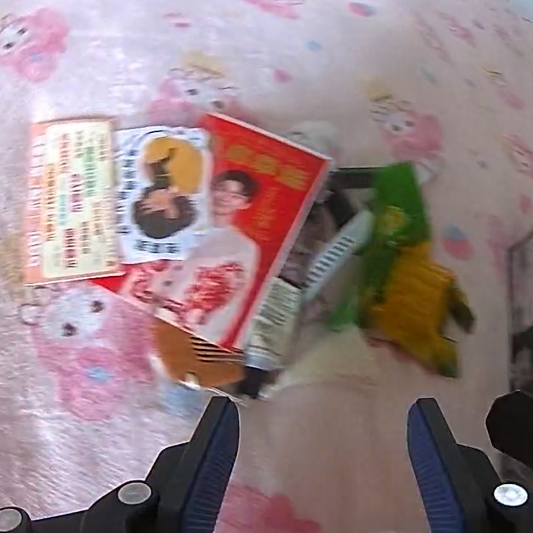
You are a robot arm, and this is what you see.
> If the yellow-green plush toy is the target, which direction of camera turn would worsen the aim, left or right?
left
> To guard the yellow-green plush toy against a sideways collision with the red printed card at column 249, row 226, on which side of the yellow-green plush toy should a bumper go, left or right?
left
> Suppose the picture is drawn on a screen starting at its top row. Which shows up first, the red printed card at column 249, row 226 or the yellow-green plush toy?
the red printed card
> Suppose someone at the camera is told the brown comb is leftward of the green snack packet at column 396, row 226. Were they told the truth?
yes
> Would it be false to say the brown comb is to the right of the green snack packet at column 396, row 226 from the camera's view?
yes
